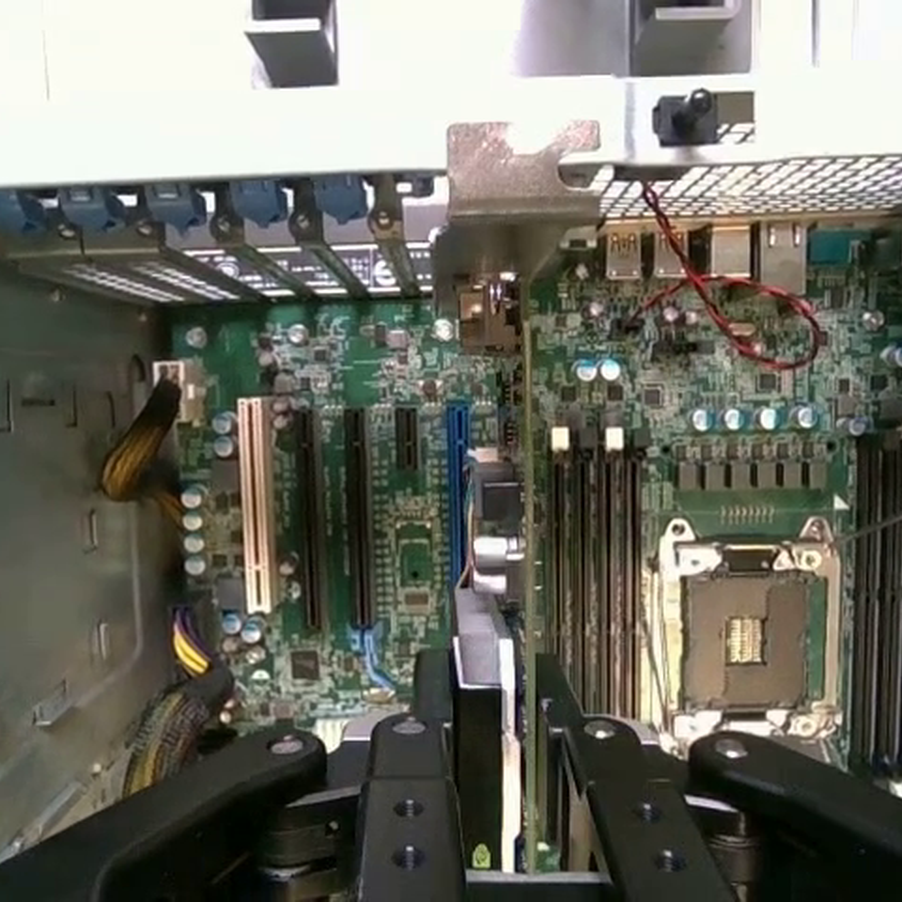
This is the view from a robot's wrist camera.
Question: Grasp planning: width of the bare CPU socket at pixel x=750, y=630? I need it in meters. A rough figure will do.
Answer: Roughly 0.05m.

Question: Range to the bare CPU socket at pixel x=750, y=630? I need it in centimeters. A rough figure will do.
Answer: Roughly 30cm.

